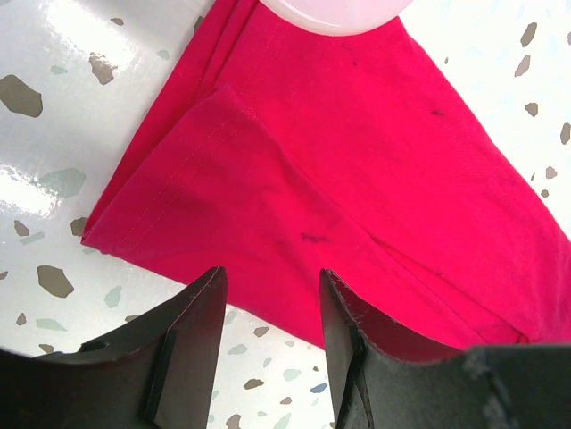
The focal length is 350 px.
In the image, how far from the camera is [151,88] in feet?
0.572

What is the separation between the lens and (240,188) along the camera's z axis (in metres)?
0.205

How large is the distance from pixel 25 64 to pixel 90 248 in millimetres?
91

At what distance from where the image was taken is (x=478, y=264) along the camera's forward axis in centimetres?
31.9

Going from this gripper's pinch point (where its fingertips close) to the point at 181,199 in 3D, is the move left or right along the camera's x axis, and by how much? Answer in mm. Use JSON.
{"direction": "left", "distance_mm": 53}

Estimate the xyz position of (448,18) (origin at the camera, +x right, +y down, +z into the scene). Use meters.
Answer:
(0.108, -0.136, 0.236)

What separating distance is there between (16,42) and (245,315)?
0.621ft

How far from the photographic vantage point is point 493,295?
0.342 meters

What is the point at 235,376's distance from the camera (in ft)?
0.816

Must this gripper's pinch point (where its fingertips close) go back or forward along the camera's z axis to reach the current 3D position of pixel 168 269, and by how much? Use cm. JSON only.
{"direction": "forward", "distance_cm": 5.5}

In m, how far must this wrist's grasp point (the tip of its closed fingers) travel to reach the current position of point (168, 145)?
0.087

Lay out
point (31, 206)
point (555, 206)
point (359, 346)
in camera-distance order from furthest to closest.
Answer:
1. point (555, 206)
2. point (31, 206)
3. point (359, 346)

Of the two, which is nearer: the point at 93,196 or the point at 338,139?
the point at 93,196

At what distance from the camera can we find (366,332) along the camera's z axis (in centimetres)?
8.1

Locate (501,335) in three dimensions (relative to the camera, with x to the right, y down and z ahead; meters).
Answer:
(0.226, 0.127, 0.370)

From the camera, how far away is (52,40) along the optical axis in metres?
0.153

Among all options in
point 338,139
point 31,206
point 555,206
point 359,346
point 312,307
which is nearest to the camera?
point 359,346

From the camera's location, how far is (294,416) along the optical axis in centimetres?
28.5

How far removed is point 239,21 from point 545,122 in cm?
28.9

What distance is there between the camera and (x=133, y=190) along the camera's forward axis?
18.1cm

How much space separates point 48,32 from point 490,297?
391mm

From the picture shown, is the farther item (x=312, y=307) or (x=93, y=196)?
(x=312, y=307)

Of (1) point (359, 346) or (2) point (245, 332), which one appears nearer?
(1) point (359, 346)

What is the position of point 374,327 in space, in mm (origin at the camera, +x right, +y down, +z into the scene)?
(20, 27, 85)

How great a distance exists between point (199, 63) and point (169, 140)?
0.043m

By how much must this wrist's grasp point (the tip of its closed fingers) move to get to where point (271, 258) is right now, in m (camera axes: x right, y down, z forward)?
(-0.005, 0.003, 0.081)

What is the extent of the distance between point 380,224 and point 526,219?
173 mm
